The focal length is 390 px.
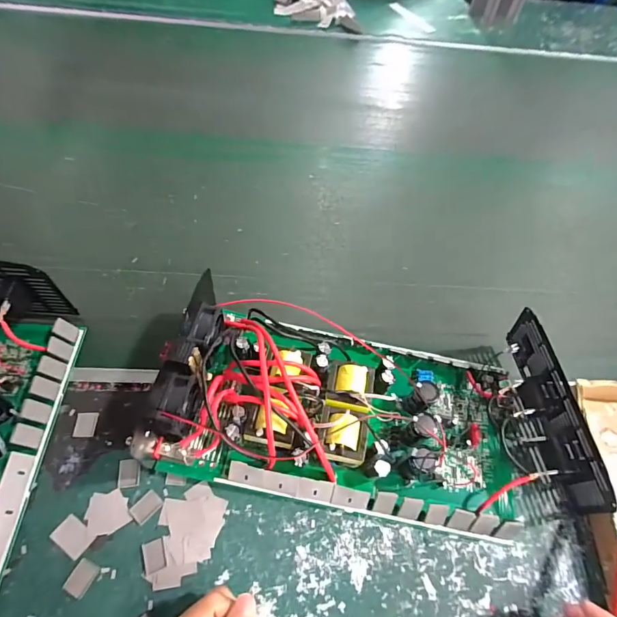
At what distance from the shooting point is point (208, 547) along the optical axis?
1.087ft

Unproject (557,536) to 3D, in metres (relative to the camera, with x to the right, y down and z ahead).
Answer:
(0.233, 0.215, 0.354)

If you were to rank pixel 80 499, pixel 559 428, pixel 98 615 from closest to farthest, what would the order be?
1. pixel 98 615
2. pixel 80 499
3. pixel 559 428

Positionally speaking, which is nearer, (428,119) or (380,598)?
(380,598)

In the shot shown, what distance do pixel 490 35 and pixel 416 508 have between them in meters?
1.065

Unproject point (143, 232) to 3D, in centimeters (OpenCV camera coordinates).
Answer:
(-27.1, -12.2, 66.3)

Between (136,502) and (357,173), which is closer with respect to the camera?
(136,502)

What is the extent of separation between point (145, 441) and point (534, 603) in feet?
1.185

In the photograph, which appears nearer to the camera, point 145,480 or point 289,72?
point 145,480

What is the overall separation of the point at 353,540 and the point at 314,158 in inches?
25.85

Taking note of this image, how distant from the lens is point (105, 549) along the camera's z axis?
329 mm

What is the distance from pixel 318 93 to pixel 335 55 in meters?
0.083

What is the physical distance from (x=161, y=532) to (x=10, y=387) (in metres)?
0.213

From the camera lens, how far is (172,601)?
0.310 meters

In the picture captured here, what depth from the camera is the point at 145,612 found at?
303 mm

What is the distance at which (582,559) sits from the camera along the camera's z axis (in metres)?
0.345

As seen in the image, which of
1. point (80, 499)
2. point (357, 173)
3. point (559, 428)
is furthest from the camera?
point (357, 173)

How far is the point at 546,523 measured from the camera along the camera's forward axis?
36.1 cm

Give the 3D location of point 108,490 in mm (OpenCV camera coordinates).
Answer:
(-182, 167, 353)

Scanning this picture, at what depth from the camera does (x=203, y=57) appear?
2.398ft

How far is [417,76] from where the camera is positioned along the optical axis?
0.948 meters

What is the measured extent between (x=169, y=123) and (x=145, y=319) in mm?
410

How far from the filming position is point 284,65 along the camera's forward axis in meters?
0.822
